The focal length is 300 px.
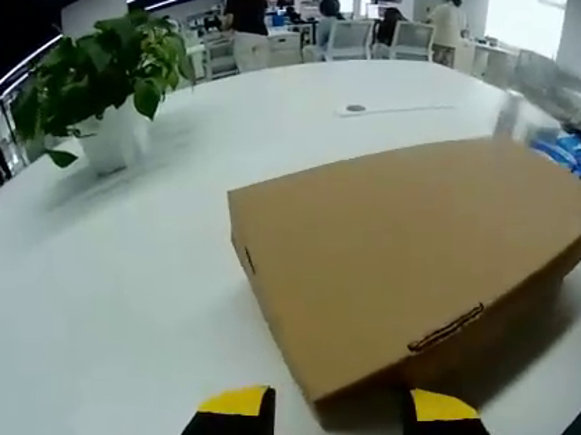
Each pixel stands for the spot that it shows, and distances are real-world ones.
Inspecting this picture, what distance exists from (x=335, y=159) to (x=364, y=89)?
387mm

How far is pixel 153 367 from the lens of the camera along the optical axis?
202 mm

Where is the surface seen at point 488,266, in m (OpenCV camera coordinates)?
(0.092, 0.021, 0.113)

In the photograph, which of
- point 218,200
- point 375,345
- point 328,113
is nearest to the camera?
point 375,345

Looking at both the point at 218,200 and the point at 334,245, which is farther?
the point at 218,200

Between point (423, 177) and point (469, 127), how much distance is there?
0.45 metres

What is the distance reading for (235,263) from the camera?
27.8 centimetres

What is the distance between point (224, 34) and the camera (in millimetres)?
2469

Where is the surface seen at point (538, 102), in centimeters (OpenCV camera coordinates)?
(228.2, -124.0, 190.4)

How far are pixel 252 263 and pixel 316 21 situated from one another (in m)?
3.12

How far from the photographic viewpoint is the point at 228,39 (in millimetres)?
2510

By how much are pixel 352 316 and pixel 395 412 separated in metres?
0.11

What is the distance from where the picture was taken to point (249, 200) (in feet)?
0.60

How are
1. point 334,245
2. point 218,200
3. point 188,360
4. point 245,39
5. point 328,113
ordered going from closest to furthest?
point 334,245, point 188,360, point 218,200, point 328,113, point 245,39

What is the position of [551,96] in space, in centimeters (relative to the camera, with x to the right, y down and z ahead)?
(235.4, -128.8, 177.4)

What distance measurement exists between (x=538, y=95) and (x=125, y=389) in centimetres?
330.0

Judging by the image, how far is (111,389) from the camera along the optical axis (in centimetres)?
18.6

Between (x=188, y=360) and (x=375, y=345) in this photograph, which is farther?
(x=188, y=360)

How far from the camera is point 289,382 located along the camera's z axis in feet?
0.60

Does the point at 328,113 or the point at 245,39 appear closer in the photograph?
the point at 328,113

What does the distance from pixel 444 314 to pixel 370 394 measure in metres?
0.04

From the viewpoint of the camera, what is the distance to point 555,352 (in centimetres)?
15.1

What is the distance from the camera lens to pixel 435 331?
94 millimetres
